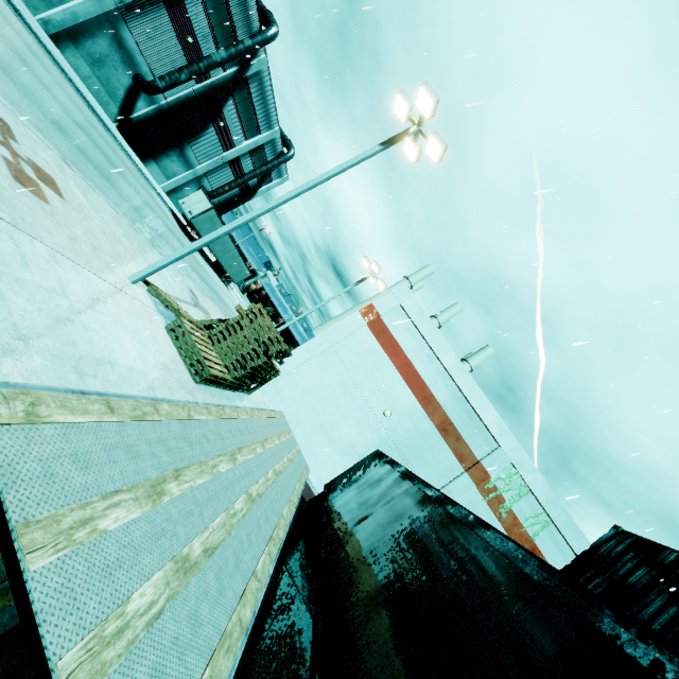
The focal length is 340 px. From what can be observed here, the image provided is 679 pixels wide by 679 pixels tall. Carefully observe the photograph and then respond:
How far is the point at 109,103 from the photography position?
90.7 ft

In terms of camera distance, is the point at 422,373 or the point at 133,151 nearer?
the point at 422,373

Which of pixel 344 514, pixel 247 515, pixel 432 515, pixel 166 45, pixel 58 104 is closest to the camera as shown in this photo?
pixel 247 515

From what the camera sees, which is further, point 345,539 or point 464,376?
point 464,376

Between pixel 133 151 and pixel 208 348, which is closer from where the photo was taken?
pixel 208 348

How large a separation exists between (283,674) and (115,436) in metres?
6.27

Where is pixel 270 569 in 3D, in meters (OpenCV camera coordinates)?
(-0.78, 2.58, 3.81)

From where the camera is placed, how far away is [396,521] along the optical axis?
6.64m

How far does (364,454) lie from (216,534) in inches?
669

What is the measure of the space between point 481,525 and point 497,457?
16.3 metres

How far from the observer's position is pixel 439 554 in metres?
4.70

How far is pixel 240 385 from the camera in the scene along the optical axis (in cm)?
1331

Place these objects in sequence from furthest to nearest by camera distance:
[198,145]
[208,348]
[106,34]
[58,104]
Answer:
[198,145], [106,34], [58,104], [208,348]

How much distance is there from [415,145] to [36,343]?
11.4m

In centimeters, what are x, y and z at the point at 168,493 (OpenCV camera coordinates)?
(-131, 118, 259)

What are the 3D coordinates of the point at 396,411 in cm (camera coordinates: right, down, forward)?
(330, 416, 1972)

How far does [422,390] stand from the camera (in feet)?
65.7

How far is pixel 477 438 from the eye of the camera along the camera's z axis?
19484mm

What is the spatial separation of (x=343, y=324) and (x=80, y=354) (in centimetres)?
1598

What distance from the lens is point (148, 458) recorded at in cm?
259

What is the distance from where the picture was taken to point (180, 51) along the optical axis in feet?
89.6

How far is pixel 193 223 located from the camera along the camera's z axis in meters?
33.8

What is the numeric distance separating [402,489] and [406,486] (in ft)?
0.42
